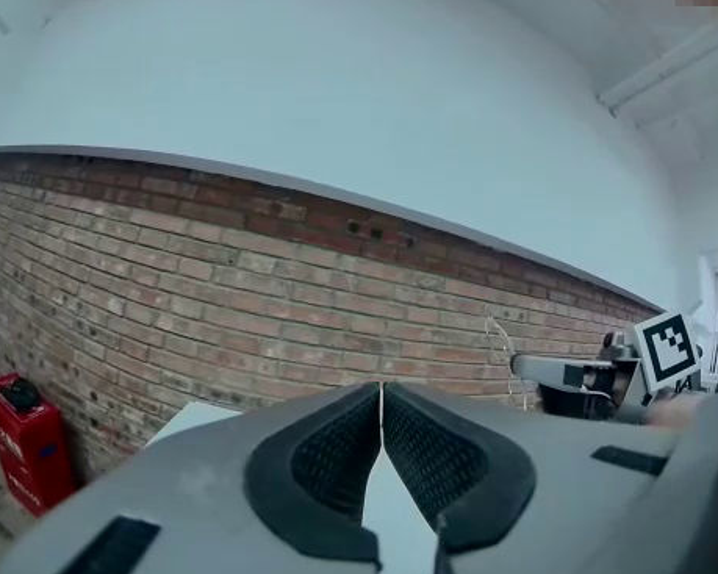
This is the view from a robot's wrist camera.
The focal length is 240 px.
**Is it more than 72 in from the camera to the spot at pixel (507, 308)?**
No

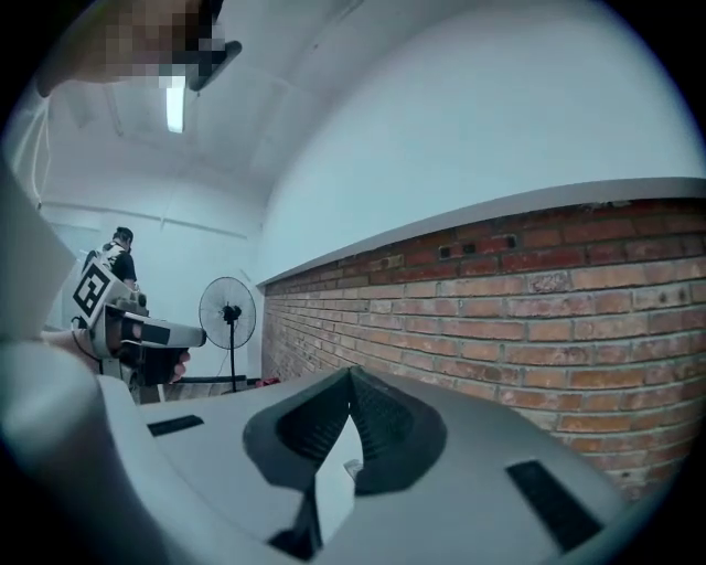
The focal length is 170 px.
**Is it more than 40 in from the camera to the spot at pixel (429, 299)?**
No

